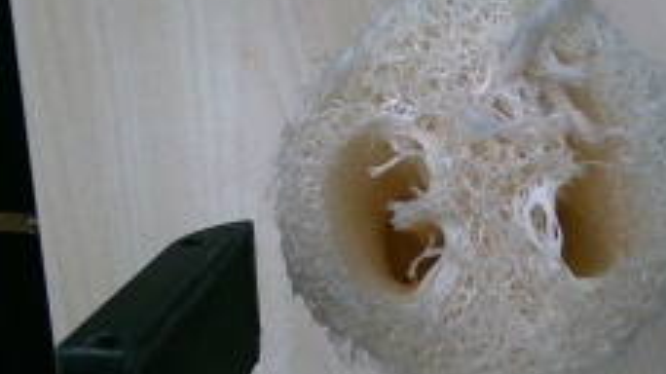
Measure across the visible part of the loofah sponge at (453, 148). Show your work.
Physical size ≈ 5.9 cm
Endpoints: (367, 33), (606, 354)
Size in the image = √((606 - 367)² + (354 - 33)²) = 400 px
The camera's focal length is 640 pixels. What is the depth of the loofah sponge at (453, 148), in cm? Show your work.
Depth = focal length · physical size / size in the image = 640 · 5.9 / 400 = 9.4 cm
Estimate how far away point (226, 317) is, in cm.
8.5
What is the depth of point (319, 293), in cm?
9.2
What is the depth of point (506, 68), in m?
0.093
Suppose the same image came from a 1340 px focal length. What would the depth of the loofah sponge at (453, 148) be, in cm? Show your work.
Depth = focal length · physical size / size in the image = 1340 · 5.9 / 400 = 19.8 cm
